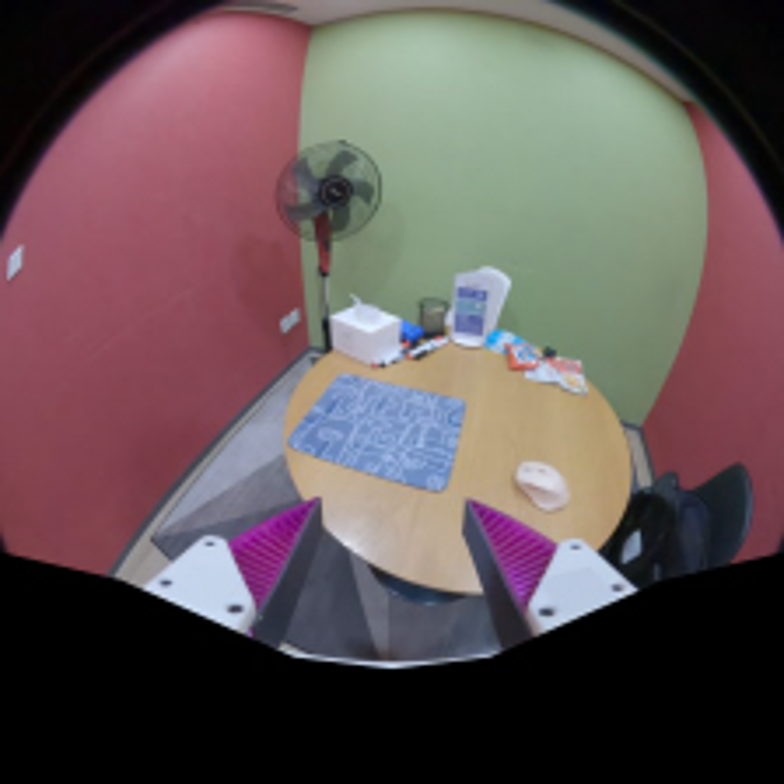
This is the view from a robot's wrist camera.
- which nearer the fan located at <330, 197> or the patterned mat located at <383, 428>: patterned mat
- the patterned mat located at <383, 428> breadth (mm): 294
